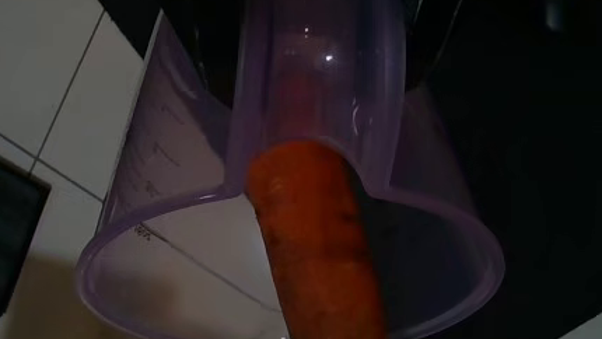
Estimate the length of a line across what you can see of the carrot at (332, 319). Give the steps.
Physical span ≈ 1.8 cm
Endpoints: (289, 332), (382, 306)
Apparent span = √((382 - 289)² + (332 - 306)²) = 97 px
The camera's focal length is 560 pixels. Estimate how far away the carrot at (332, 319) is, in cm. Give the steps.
Distance from the camera = focal length · physical span / apparent span = 560 · 1.8 / 97 = 10.4 cm
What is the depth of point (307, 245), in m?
0.095
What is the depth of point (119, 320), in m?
0.170
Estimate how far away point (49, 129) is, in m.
0.823
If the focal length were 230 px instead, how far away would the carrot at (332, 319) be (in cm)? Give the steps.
Distance from the camera = focal length · physical span / apparent span = 230 · 1.8 / 97 = 4.3 cm
